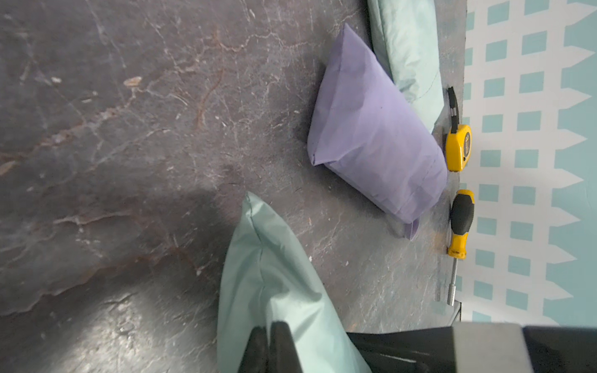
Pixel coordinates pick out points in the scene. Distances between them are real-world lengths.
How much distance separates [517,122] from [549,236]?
18.9 cm

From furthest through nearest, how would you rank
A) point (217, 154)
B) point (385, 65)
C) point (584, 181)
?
point (584, 181) > point (385, 65) > point (217, 154)

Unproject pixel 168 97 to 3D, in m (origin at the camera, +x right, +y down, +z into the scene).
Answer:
(-0.053, -0.034, 0.110)

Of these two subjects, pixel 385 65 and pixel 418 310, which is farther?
pixel 418 310

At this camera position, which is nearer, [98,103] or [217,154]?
[98,103]

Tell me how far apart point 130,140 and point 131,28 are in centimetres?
3.8

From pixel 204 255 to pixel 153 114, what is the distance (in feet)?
0.206

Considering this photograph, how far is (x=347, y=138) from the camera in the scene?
161 millimetres

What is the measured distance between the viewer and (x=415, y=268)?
1.249 ft

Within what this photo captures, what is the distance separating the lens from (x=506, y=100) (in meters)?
0.550

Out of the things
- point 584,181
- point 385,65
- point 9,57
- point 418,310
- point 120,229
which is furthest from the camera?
point 584,181

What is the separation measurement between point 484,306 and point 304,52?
24.71 inches

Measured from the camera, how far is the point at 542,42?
1.691 feet

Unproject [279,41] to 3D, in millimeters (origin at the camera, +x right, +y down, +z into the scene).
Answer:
(-11, -77, 160)

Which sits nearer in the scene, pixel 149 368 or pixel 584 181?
pixel 149 368

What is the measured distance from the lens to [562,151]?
51.3cm

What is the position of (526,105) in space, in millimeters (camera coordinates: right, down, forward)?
(386, -130, 534)

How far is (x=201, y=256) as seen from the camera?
12.7 cm

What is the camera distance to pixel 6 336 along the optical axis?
75mm

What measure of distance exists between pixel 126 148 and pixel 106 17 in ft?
0.139

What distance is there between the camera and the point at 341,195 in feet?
0.737

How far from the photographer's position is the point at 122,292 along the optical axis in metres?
0.100

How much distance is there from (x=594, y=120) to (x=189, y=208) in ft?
2.058
